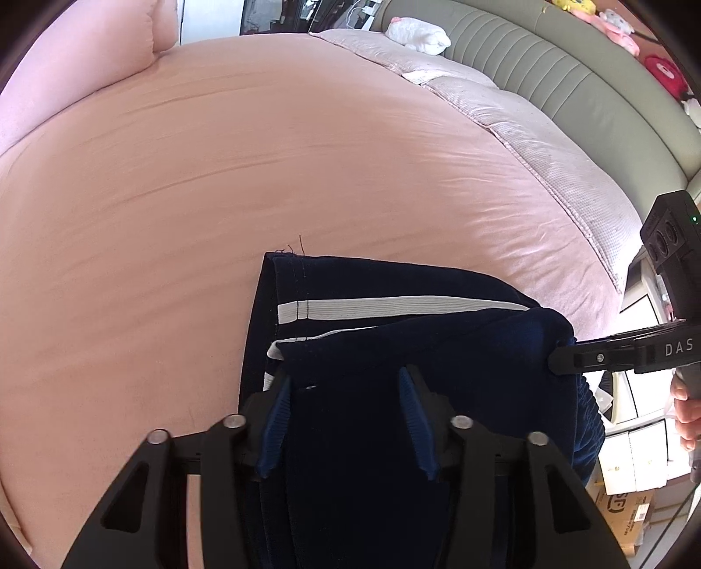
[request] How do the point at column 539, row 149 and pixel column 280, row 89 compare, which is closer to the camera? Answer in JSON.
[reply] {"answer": "pixel column 280, row 89"}
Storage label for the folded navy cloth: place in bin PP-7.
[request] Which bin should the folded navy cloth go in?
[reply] The folded navy cloth should go in bin PP-7.
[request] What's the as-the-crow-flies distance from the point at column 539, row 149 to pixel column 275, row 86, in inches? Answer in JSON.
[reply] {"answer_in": 21.0}
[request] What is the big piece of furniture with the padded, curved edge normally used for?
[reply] Sleeping or resting on
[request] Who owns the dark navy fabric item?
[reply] Can't tell from the photo
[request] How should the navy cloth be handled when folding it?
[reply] Grip the edges gently and smooth out wrinkles
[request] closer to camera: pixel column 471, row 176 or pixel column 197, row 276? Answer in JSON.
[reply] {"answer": "pixel column 197, row 276"}
